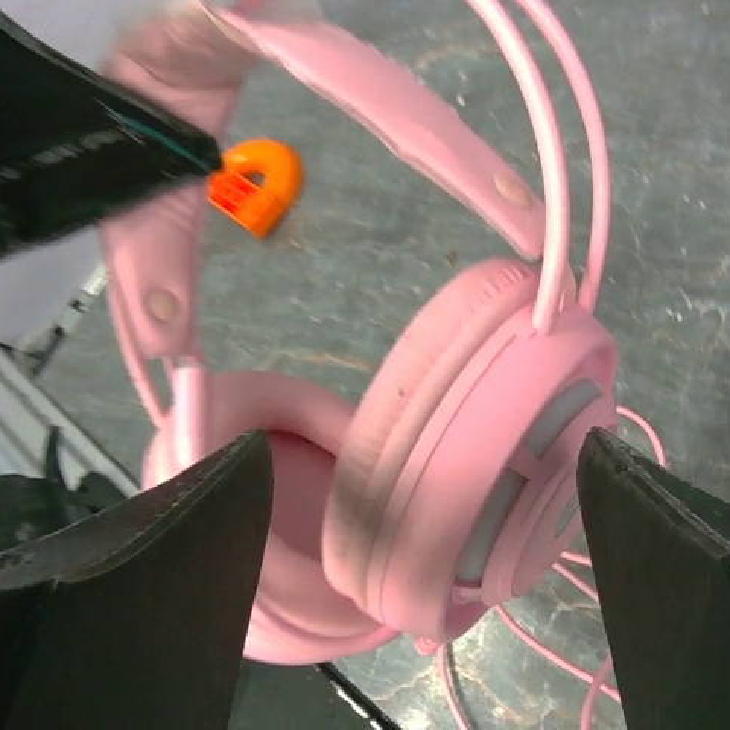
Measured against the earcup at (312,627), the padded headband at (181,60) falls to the left in the image.
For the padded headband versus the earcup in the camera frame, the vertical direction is up.
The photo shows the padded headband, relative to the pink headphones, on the left.
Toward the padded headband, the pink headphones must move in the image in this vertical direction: up.
